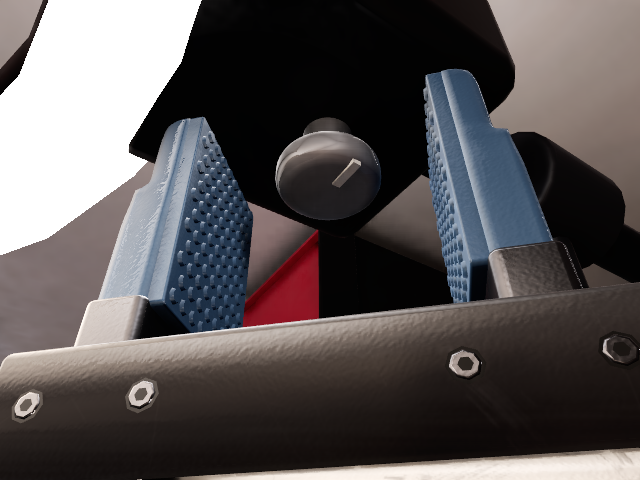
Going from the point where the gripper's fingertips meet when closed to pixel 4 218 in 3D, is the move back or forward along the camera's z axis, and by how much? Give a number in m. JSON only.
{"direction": "forward", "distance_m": 0.028}

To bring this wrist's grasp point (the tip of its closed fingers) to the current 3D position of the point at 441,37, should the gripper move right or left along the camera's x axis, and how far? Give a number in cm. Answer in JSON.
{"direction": "right", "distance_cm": 2.6}

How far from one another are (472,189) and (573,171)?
10.0 centimetres

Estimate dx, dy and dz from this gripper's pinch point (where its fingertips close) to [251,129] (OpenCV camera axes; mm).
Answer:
(-20, -7, 3)

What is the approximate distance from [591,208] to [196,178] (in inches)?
5.27

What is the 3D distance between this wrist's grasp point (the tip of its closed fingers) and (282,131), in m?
0.01

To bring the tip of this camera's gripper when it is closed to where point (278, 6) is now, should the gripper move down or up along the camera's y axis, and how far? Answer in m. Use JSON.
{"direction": "up", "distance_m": 0.027}

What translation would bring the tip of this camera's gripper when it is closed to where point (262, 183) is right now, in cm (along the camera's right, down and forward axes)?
(-1.9, 0.5, 1.8)

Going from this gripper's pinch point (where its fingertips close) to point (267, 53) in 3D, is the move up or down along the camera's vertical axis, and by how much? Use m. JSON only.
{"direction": "up", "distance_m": 0.021}

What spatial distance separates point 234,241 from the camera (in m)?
0.13

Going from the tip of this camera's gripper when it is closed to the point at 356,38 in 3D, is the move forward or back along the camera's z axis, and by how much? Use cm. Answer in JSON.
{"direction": "back", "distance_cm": 1.8}

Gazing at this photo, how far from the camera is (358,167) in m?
0.11

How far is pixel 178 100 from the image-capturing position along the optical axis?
0.409 feet

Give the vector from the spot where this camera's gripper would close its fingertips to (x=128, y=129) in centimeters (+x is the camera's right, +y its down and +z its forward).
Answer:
(-5.2, -0.7, 0.1)

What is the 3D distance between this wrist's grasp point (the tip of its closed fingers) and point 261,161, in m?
0.02

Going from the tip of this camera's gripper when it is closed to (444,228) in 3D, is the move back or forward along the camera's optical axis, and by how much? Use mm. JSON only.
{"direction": "back", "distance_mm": 22}

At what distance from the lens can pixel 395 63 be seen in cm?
11.7

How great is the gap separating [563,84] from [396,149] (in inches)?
14.95

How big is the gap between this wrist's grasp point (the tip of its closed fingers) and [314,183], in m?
0.01

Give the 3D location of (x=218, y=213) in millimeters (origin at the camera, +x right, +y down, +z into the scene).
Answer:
(-24, -6, 117)
